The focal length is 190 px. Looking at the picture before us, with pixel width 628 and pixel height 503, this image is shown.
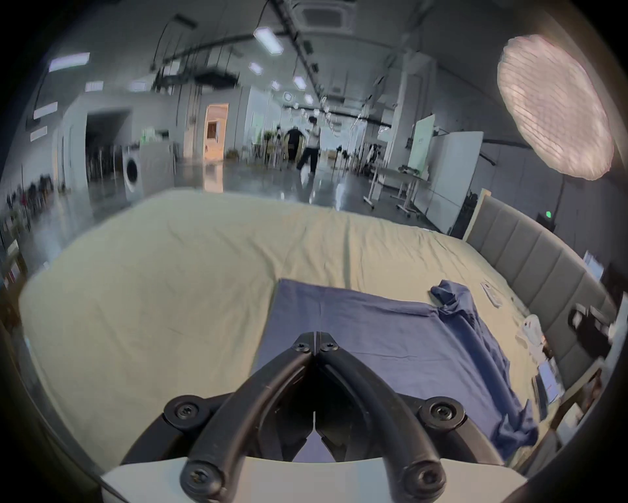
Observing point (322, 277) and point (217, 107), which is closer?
point (322, 277)

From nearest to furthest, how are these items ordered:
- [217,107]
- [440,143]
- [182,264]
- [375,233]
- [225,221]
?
[182,264]
[225,221]
[375,233]
[440,143]
[217,107]

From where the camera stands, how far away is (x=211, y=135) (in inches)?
214.12

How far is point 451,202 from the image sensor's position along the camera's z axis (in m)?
2.35

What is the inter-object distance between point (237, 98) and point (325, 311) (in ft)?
24.68

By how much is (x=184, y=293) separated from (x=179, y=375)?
17.6 cm

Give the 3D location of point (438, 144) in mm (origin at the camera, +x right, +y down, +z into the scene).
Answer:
(2475, -2141, 2777)

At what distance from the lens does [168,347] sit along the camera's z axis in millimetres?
214

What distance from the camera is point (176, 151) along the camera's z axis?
4.92 meters

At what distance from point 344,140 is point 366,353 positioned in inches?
281.00

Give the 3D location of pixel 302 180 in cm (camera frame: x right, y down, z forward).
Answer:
(-27.0, -158.0, 391.7)

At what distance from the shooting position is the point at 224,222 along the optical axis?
603 mm

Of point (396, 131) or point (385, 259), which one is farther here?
point (396, 131)

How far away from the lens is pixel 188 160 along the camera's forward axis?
5.12 m

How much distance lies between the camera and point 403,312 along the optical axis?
1.240 ft

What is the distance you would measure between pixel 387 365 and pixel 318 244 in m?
0.39

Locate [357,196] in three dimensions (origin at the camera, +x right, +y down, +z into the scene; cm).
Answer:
(83.5, -105.8, 340.8)

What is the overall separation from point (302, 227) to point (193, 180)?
3.75 m

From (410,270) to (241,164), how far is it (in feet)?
18.95

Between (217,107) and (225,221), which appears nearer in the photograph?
(225,221)

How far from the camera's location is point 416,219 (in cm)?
291.4

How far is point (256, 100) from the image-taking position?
5.08 m

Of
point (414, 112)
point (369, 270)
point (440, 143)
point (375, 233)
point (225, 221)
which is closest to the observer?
point (369, 270)
